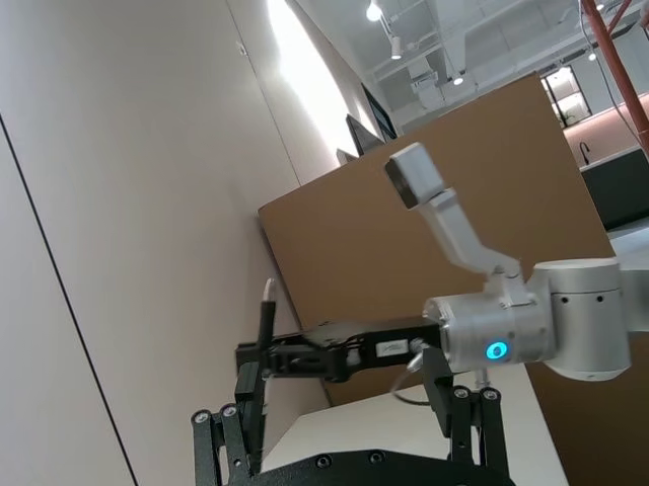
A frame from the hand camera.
Q1. At what distance from the camera does the point at (200, 111) appear in meters? Round it.
A1. 1.05

Q2. In this image, which is closer: the point at (607, 427) or the point at (70, 154)?
A2. point at (70, 154)

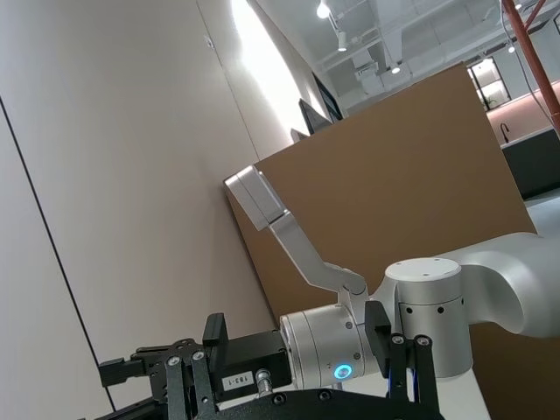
Q3. At what distance from the camera does the point at (409, 317) appear in meters? Round it.
A3. 0.27

Q4. In this image, which is closer: the point at (233, 317) or the point at (425, 73)?
A4. point at (233, 317)

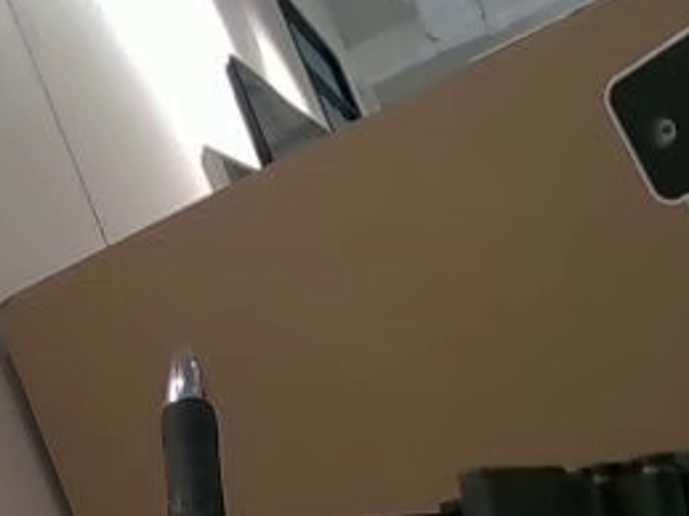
Q5. At what distance from the camera does the point at (344, 97) appear in meters? Round it.
A5. 4.61

Q6. In this image, which is closer: the point at (102, 309) or the point at (49, 9)?
A6. point at (102, 309)

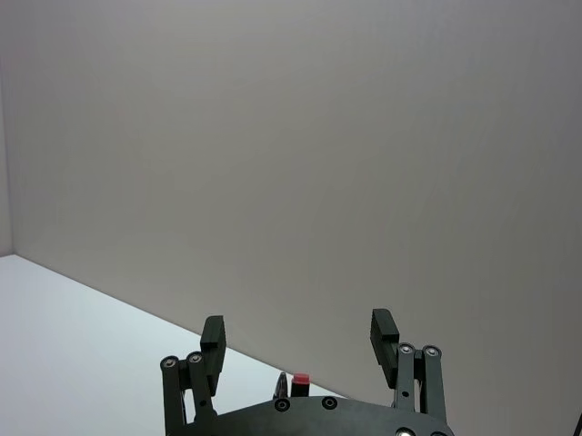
Q7. At what distance from the camera does the point at (155, 245) appear in meters? Round it.
A7. 0.55

Q8. In this image, which is closer: the point at (198, 53) or the point at (19, 287)?
A8. point at (198, 53)

